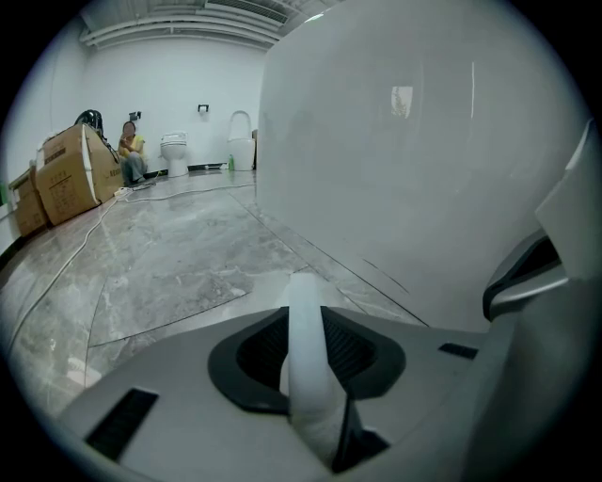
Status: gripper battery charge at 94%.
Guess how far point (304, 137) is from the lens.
Somewhere near 260mm.

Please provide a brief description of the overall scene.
The image is a wide-angle view of a white-walled room with a glossy, grey tiled floor and exposed pipes along the ceiling. A person sits against the far side of the room between large brown boxes and a white toilet, while a cable runs across the floor. A large, smooth white surface occupies the right side, and parts of a white and black device appear in the foreground.

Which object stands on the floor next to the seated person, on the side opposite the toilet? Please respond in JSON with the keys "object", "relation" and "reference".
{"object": "cardboard box", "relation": "next to", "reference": "seated person"}

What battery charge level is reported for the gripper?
94%

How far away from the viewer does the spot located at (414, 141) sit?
The spot located at (414, 141) sits about 130mm away.

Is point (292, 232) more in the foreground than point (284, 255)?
No

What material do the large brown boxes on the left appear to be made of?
Cardboard

